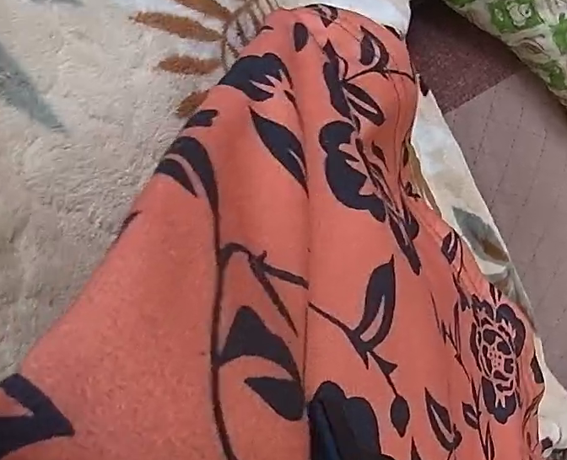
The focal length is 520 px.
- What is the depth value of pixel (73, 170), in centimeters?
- 12.1 cm
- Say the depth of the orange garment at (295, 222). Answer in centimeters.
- 12.3 cm
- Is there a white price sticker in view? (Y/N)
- N
